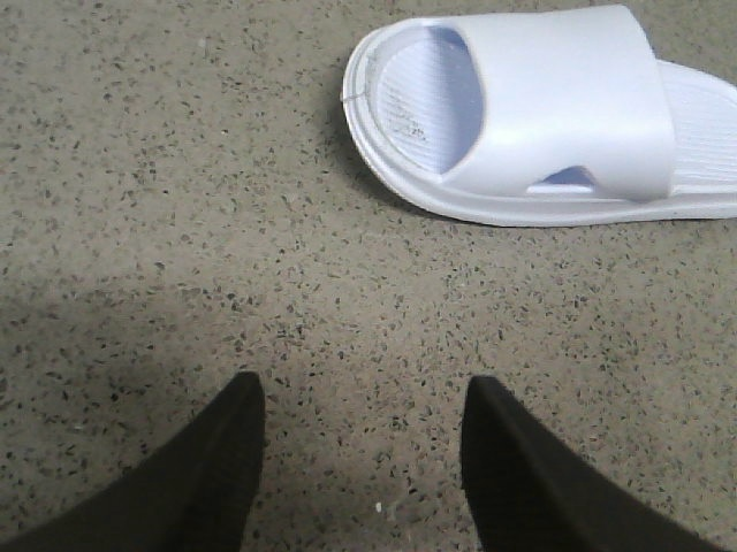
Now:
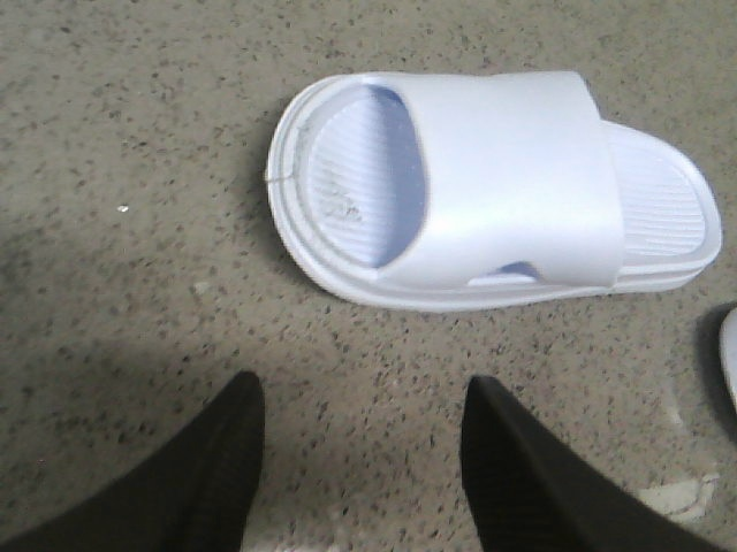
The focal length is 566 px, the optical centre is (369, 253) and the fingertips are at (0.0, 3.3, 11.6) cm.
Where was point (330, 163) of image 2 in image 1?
[396, 92]
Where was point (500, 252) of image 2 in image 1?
[554, 155]
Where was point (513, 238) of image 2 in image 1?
[565, 143]
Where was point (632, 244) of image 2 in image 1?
[690, 170]
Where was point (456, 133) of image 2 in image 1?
[510, 58]
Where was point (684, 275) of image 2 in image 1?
out of view
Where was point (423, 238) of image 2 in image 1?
[481, 143]
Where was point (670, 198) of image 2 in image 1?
[727, 131]
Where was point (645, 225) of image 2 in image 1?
[702, 155]
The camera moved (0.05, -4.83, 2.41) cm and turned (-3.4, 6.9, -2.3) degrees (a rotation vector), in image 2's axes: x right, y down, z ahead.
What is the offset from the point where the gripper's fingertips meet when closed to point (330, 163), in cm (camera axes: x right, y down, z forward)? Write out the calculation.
Same point in image 1: (396, 92)
Lens distortion: small
Corrected for the turn = (396, 92) rotated by (3.4, -6.9, 2.3) degrees = (335, 55)
Shift in y = 55 - 163 = -108 px
Pixels from centre = 55 - 253 = -198 px
Depth = (focal length · move down - pixels from centre · move ahead) / shift = (566 · (-4.83) - (-198) · 2.41) / (-108) = (-2733.78 - (-477.18)) / (-108) = -2256.6 / (-108) = 20.9 cm
Right of the camera = (x - centre x) · depth / focal length = (330 - 369) · 20.9 / 566 = -1.4 cm
Down from the camera = (y - centre y) · depth / focal length = (163 - 253) · 20.9 / 566 = -3.3 cm
Offset = (right, down, depth) - fingertips = (-1.4, -3.3, 20.9) - (0.0, 3.3, 11.6) = (-1.4, -6.6, 9.3) cm
Between the fingers? no
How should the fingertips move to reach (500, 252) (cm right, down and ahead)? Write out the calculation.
Same point in image 1: (554, 155)
Lens distortion: small
Corrected for the turn = (554, 155) rotated by (3.4, -6.9, 2.3) degrees = (487, 130)
Shift in y = 130 - 252 = -122 px
Pixels from centre = 130 - 253 = -123 px
Depth = (focal length · move down - pixels from centre · move ahead) / shift = (566 · (-4.83) - (-123) · 2.41) / (-122) = (-2733.78 - (-296.43)) / (-122) = -2437.35 / (-122) = 20.0 cm
Right of the camera = (x - centre x) · depth / focal length = (500 - 369) · 20.0 / 566 = 4.6 cm
Down from the camera = (y - centre y) · depth / focal length = (252 - 253) · 20.0 / 566 = 0.0 cm
Offset = (right, down, depth) - fingertips = (4.6, 0.0, 20.0) - (0.0, 3.3, 11.6) = (4.6, -3.3, 8.4) cm
Between the fingers? no
